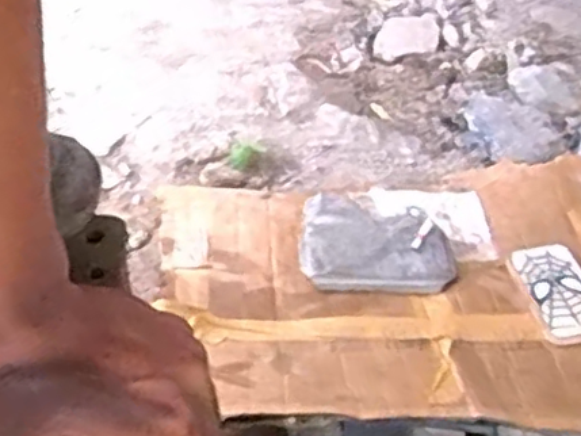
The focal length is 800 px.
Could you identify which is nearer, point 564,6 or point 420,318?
point 420,318

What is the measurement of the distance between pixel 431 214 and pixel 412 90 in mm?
324

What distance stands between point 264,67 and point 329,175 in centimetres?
26.1

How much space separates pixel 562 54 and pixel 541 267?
0.575m

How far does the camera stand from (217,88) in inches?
52.64

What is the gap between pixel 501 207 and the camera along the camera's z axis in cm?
112.7

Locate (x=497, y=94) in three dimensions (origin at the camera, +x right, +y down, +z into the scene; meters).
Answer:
(0.348, -0.208, 1.367)

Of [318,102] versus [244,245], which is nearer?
[244,245]

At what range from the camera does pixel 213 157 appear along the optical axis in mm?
1221

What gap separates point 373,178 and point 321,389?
0.454 metres

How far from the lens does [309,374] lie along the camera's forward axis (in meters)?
0.864

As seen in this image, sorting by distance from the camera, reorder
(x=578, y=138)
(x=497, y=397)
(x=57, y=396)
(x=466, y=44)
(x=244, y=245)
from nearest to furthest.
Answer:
1. (x=57, y=396)
2. (x=497, y=397)
3. (x=244, y=245)
4. (x=578, y=138)
5. (x=466, y=44)

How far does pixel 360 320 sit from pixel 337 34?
697mm

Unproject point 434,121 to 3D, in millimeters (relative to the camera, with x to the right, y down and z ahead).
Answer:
(235, -158, 1328)

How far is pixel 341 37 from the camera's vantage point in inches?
58.43

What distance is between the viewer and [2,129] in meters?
0.279

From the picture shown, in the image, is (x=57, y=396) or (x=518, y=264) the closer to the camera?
(x=57, y=396)

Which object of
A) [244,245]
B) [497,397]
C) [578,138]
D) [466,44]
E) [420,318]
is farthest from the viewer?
[466,44]

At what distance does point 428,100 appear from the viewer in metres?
1.369

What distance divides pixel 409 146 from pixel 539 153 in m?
0.198

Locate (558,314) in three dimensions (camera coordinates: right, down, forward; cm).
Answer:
(31.3, 11.3, 94.5)

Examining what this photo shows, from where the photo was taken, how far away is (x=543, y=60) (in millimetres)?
1435

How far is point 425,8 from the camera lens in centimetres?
154.2
